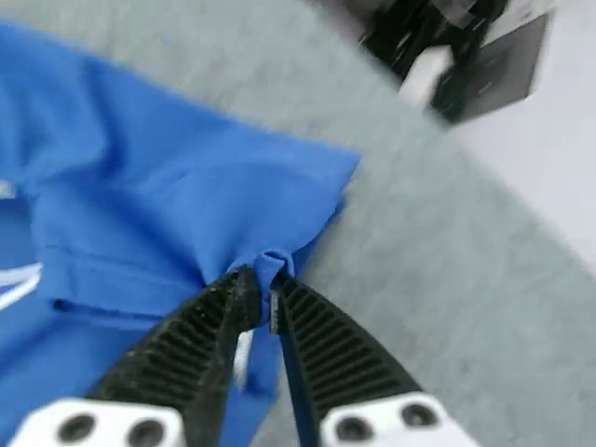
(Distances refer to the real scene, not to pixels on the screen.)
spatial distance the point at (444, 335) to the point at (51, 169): 23.6 cm
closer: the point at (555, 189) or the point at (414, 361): the point at (414, 361)
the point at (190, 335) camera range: 9.8 cm
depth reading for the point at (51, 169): 17.9 cm
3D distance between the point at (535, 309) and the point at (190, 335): 29.0 cm
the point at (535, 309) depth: 30.6 cm
